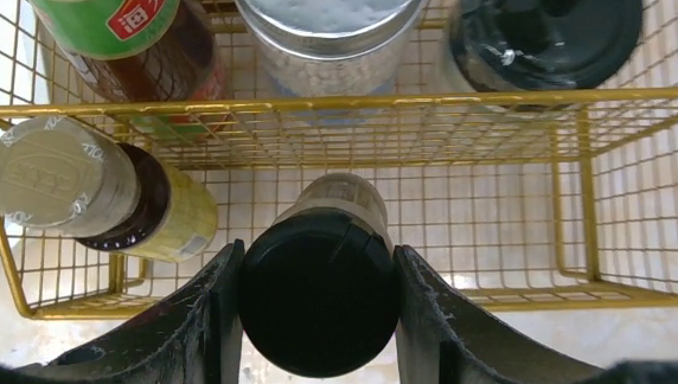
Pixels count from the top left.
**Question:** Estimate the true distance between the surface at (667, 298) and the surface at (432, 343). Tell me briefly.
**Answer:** 0.150 m

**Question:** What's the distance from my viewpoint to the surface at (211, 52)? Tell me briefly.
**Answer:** I'd estimate 0.197 m.

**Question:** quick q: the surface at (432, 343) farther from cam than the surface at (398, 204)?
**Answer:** No.

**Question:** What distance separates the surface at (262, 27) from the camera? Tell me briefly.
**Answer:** Estimated at 0.140 m.

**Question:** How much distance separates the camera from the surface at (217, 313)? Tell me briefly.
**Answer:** Its depth is about 0.101 m.

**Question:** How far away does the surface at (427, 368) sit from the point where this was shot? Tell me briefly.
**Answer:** 0.096 m, roughly.

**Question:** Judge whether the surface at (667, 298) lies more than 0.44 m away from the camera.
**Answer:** No.

